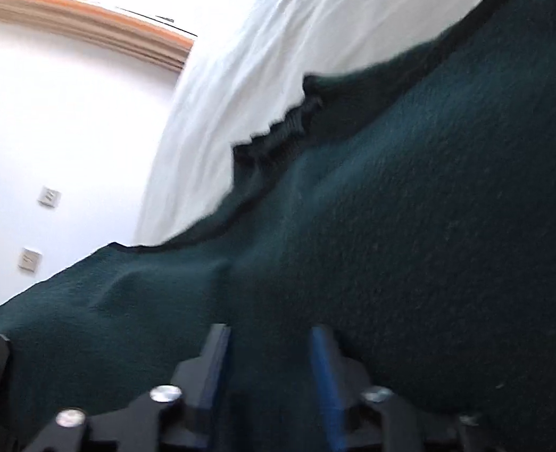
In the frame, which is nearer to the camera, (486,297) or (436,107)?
(486,297)

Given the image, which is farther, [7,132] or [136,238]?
[7,132]

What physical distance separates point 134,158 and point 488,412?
187.1 centimetres

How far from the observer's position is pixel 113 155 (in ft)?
5.244

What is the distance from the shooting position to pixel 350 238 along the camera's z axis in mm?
116

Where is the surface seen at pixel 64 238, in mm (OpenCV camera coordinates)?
(-968, 44, 1260)

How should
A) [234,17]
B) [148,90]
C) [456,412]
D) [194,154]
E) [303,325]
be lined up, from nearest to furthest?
[456,412] < [303,325] < [194,154] < [234,17] < [148,90]

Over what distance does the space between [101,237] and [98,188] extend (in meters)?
0.272

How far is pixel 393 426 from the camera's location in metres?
0.060

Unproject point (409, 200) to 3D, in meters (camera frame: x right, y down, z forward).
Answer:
(0.043, -0.009, 0.101)

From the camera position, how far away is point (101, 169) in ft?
4.989

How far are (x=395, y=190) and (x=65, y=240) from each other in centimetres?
152.9

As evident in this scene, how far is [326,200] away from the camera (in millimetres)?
131

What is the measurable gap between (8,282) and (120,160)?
2.891ft

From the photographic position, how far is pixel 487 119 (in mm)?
83

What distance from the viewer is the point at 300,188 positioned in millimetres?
160

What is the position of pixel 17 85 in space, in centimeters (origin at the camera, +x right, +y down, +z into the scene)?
(-156.0, -88.7, 137.0)

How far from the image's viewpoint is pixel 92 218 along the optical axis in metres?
1.383

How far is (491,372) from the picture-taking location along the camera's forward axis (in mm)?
65

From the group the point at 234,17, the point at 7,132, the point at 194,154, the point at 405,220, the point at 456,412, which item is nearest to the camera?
the point at 456,412

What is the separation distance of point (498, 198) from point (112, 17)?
2.457 metres

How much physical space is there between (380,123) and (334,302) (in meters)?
0.079

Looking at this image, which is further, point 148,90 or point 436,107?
point 148,90
